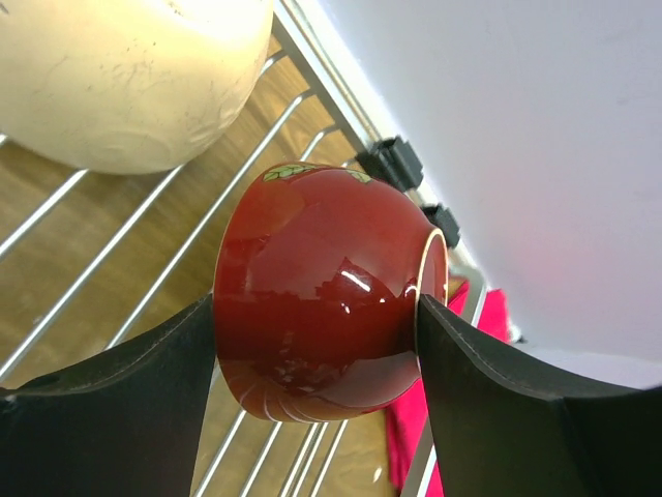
[request] Range to the point at [469, 428]?
A. 9.0cm B. 18.3cm C. 37.3cm
[reply] A. 9.0cm
[request] From the camera's viewpoint, is the point at [190, 345] closer in than the point at [40, 387]?
A. No B. Yes
[reply] A. No
[request] Going by depth from the camera, is the dark red bowl seen at [321, 290] the nearer one relative to the point at [487, 224]?
A. Yes B. No
[reply] A. Yes
[request] In this picture, how far from the camera is the point at [400, 276]?
A. 13.3cm B. 7.7cm
[reply] A. 13.3cm
[request] The point at [88, 435] is less than 3cm from camera, true?
A. No B. Yes
[reply] A. No
[request] Looking at this photo, what's the depth of the point at [377, 360]?
A. 13.1cm B. 40.9cm C. 23.2cm
[reply] A. 13.1cm
